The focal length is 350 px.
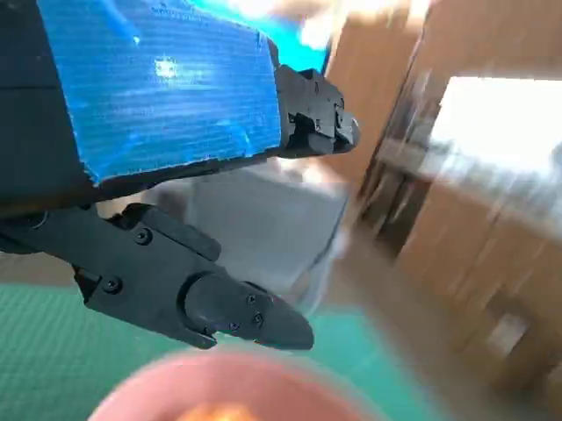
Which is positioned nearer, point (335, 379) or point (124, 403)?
point (124, 403)

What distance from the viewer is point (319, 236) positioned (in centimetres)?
103.2

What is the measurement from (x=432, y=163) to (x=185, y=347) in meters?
2.877

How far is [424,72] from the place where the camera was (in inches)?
132.24

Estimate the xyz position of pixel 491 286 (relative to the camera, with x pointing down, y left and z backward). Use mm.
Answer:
(424, -1214, -1960)

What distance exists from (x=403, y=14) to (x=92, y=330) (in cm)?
449.9

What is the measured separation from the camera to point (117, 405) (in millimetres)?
194

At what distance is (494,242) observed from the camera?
2.012m

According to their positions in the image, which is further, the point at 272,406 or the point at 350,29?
the point at 350,29

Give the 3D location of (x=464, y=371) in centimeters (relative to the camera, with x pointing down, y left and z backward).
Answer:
(82.0, -95.4, -175.8)

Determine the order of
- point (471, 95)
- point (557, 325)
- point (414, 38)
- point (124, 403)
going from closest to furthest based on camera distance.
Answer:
point (124, 403) < point (557, 325) < point (471, 95) < point (414, 38)

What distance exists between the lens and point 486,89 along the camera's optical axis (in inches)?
100.28

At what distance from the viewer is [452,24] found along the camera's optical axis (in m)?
3.033

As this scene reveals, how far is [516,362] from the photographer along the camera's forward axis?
1.717 meters

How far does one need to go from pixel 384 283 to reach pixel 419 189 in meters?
0.875

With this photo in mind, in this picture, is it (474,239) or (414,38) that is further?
(414,38)

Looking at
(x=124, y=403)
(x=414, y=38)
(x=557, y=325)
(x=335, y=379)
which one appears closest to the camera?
(x=124, y=403)

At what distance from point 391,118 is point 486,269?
2.347m

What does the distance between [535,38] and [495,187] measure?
97.3 cm

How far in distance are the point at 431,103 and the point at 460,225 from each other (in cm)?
141.2

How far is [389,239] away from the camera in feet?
9.980

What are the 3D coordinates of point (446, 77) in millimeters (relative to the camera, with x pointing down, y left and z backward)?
(-1197, -1474, -3022)

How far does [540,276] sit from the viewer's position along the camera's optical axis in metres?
1.716
